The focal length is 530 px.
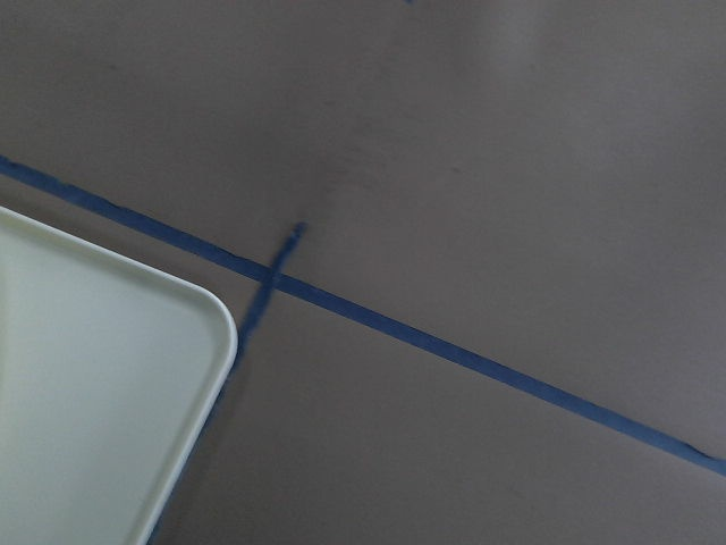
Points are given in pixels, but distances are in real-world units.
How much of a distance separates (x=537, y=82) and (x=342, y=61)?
0.435 ft

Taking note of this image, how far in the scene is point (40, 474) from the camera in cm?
28.2

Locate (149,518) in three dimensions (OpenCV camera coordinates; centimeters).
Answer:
(-11.5, 13.1, 28.3)

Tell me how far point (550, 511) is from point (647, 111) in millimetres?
273

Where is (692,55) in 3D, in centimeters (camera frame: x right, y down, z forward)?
(23.6, -15.8, 37.6)

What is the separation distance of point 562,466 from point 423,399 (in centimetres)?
9.5

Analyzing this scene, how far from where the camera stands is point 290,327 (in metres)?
0.313

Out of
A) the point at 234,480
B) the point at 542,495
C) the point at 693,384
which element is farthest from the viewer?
the point at 693,384

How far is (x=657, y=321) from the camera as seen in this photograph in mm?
344

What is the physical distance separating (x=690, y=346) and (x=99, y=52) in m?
0.419

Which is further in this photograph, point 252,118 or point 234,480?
point 252,118

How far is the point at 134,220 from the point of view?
0.310 metres

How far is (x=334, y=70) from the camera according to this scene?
0.340m

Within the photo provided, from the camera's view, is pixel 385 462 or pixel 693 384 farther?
pixel 693 384

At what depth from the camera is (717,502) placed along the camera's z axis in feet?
1.092

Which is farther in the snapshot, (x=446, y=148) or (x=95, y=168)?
(x=446, y=148)

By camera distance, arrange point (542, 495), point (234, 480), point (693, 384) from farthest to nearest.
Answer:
point (693, 384)
point (542, 495)
point (234, 480)

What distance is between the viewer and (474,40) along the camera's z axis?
35.5 centimetres

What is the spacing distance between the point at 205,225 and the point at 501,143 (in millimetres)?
196

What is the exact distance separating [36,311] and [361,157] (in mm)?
208

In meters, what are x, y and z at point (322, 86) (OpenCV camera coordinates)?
(-0.026, -0.120, 0.337)

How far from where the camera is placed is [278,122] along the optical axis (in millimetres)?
330

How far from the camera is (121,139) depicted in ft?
1.037
